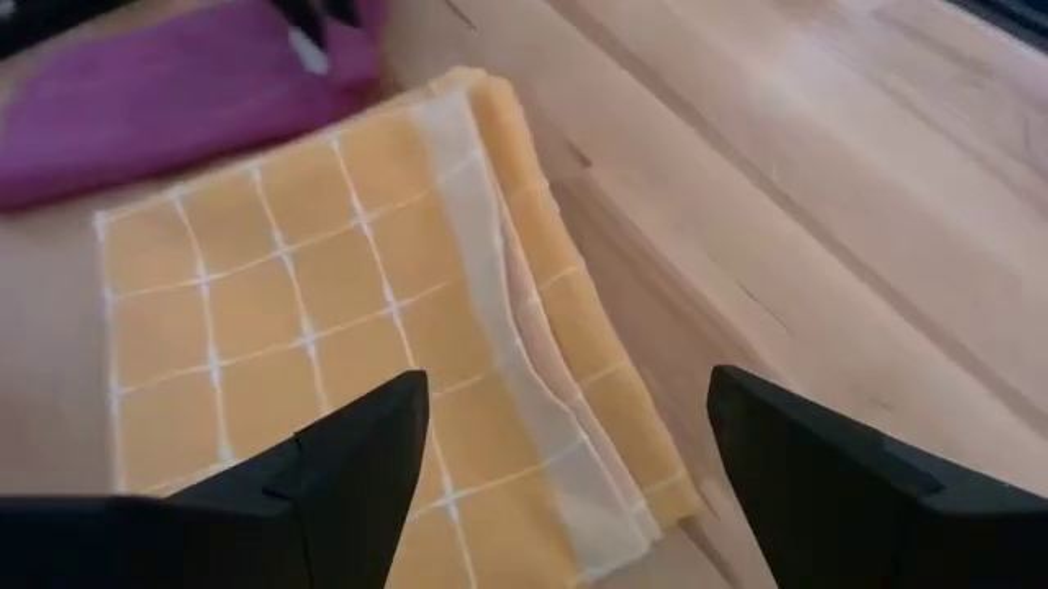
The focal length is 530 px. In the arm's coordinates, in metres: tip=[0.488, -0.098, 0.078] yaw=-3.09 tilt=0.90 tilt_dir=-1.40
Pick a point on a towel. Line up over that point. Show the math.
Towel: pixel (564, 475)
Going straight down, the gripper lands at: (595, 473)
Gap right in the picture: about -0.010 m
Gap up in the picture: about 0.001 m
Picture right, in the arm's axes = (cos(yaw), sin(yaw)) = (cos(-3.09), sin(-3.09)) = (-0.999, -0.052)
Picture up, in the arm's axes = (-sin(yaw), cos(yaw)) = (0.052, -0.999)
Move = gap right * picture right + gap up * picture up = -0.010 * (-0.999, -0.052) + 0.001 * (0.052, -0.999) = (0.010, 0.000) m
New position = tip + move = (0.488, -0.098) + (0.010, 0.000) = (0.498, -0.098) m
Length of the move = sqrt(0.010^2 + 0.000^2) = 0.010 m
Lined up to begin with (within 0.02 m)? 0.010 < 0.02, so yes
